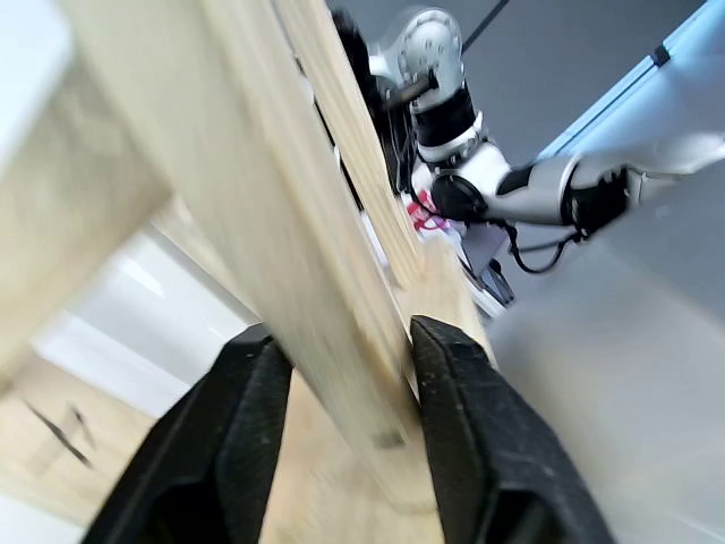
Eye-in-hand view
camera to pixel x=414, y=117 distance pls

Around 343 mm

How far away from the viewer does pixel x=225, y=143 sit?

Around 63 mm

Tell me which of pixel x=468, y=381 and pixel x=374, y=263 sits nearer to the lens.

Pixel x=468, y=381

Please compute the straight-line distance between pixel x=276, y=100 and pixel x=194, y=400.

Around 58 mm

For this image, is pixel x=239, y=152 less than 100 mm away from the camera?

Yes

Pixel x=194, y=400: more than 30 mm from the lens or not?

Yes

